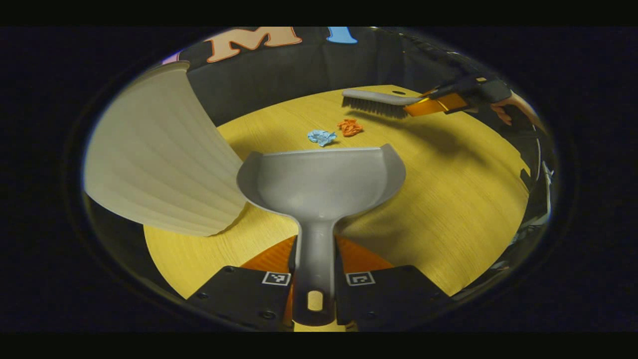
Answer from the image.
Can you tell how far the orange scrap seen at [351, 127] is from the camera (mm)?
Approx. 320 millimeters

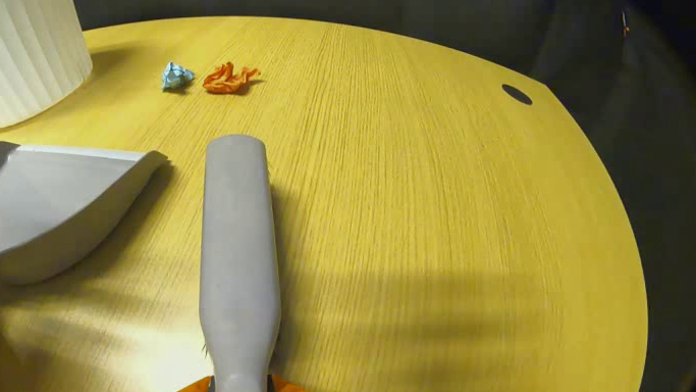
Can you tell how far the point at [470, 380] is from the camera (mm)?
Approx. 167 millimeters

